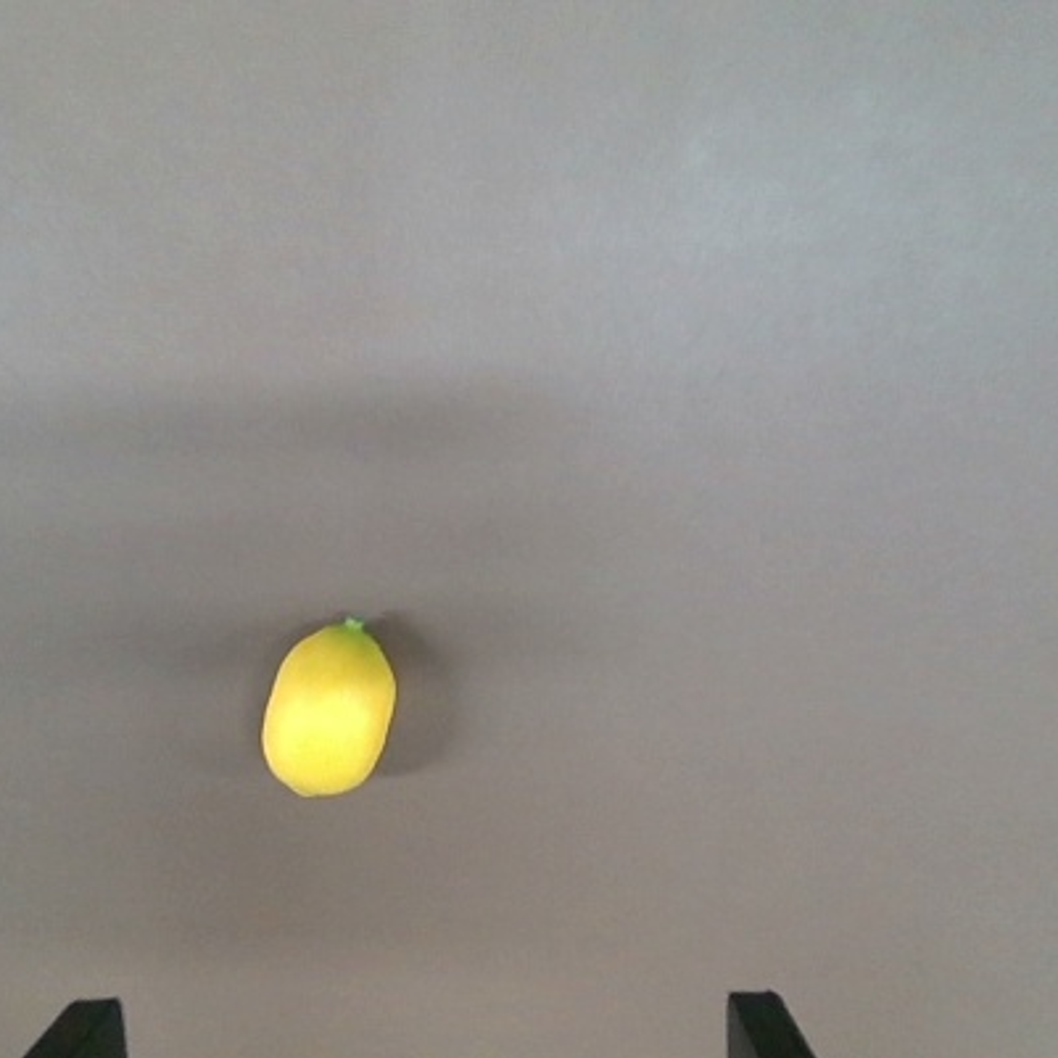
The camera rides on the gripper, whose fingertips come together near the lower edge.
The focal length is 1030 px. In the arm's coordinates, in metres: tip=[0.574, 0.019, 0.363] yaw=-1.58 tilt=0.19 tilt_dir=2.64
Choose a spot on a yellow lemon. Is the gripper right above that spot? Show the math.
Yellow lemon: at (336, 684)
Where the gripper would land: (535, 551)
Gap right in the image ≈ -0.091 m
Gap up in the image ≈ -0.053 m
Image right, in the arm's axes = (cos(yaw), sin(yaw)) = (cos(-1.58), sin(-1.58)) = (-0.009, -1.000)
Image up, in the arm's axes = (-sin(yaw), cos(yaw)) = (1.000, -0.009)
Move = gap right * image right + gap up * image up = -0.091 * (-0.009, -1.000) + (-0.053) * (1.000, -0.009) = (-0.052, 0.091) m
Goal = tip + move = (0.574, 0.019) + (-0.052, 0.091) = (0.522, 0.110) m
Length of the move = sqrt((-0.052)^2 + 0.091^2) = 0.105 m
Lined up (within 0.02 m)? 0.105 >= 0.02, so no
